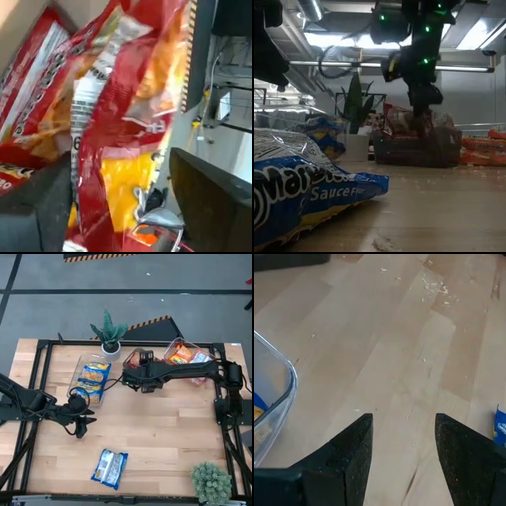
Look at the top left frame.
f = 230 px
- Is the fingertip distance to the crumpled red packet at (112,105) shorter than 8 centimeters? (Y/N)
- Y
